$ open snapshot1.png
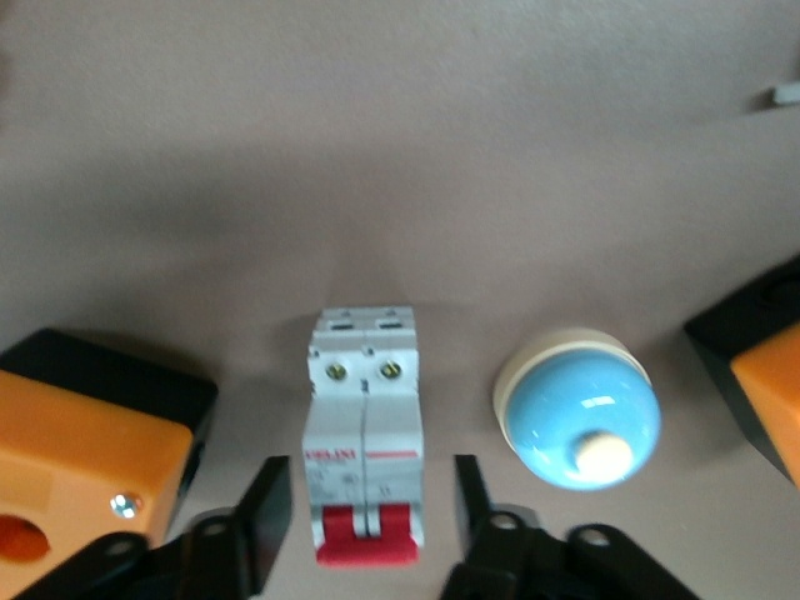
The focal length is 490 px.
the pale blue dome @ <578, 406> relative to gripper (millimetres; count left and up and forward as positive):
-73, 21, 10
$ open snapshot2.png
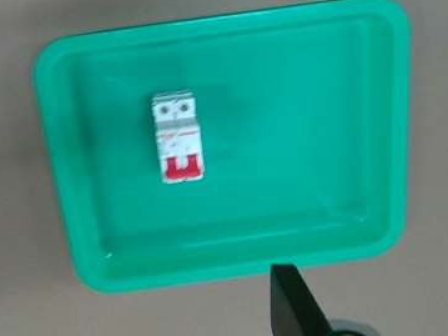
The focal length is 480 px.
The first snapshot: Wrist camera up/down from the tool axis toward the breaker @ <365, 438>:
up
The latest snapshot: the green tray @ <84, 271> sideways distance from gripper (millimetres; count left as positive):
62
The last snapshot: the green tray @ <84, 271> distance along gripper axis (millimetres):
302
